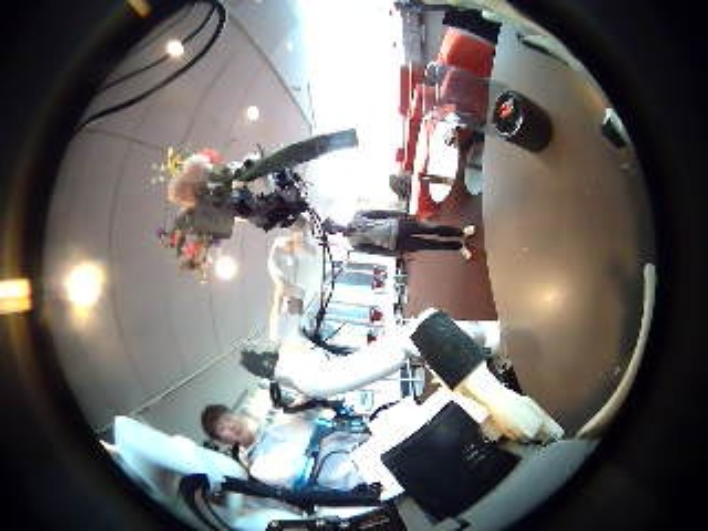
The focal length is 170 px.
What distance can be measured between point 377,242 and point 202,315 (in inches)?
88.56

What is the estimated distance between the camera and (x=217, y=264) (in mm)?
1770

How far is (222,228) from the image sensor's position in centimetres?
25.4

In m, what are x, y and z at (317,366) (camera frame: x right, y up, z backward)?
(-0.077, -0.259, -0.370)

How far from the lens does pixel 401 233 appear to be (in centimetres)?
161.1

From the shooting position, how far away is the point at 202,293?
1.561 meters

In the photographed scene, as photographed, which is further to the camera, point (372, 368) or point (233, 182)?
point (372, 368)

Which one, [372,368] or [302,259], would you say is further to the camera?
[302,259]

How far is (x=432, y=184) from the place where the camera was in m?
1.678

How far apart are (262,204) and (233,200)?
55mm

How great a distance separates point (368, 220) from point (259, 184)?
5.103 feet

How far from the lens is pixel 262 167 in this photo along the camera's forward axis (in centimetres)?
24.5

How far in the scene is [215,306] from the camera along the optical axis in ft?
5.822

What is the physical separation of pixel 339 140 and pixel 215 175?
238 mm

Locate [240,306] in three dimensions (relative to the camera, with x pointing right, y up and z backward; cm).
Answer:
(-165.4, -68.5, -223.0)

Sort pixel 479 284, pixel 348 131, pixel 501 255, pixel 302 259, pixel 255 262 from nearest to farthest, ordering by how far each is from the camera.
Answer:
pixel 348 131, pixel 501 255, pixel 302 259, pixel 479 284, pixel 255 262

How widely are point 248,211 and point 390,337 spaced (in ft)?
1.398

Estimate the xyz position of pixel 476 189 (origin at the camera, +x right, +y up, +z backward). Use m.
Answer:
(1.360, 0.768, -1.418)

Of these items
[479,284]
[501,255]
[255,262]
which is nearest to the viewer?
[501,255]

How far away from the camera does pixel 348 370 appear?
35.5 centimetres

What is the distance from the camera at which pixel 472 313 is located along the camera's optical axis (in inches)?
58.59

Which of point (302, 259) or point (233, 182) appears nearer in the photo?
point (233, 182)

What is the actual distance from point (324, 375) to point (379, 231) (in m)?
1.503
